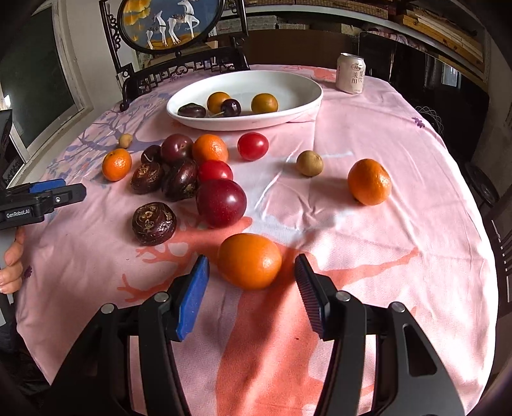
Prompt: I'd like to know the distance between the tangerine at (116, 165) and the drink can at (351, 67). [cm] A rough figure will do.
Response: Approx. 45 cm.

Prompt: width of the smooth orange fruit at (249, 260) in cm? A rough figure will do.
Response: Approx. 4 cm.

Prompt: If you stretched a string from the smooth orange fruit at (249, 260) straight to the white oval dish at (297, 94), how long would it be in cm? A rough figure will do.
Response: Approx. 31 cm.

Prompt: If I'm looking through this camera, how far away is the drink can in cm? A rough figure will do.
Response: Approx. 29 cm.

